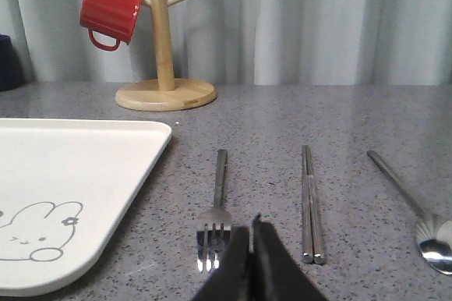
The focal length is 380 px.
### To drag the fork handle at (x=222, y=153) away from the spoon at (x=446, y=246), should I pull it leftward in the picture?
yes

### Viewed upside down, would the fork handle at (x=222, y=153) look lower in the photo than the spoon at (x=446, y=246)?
yes

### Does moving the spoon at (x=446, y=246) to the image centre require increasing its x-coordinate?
no

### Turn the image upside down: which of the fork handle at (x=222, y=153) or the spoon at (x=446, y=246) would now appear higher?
the spoon

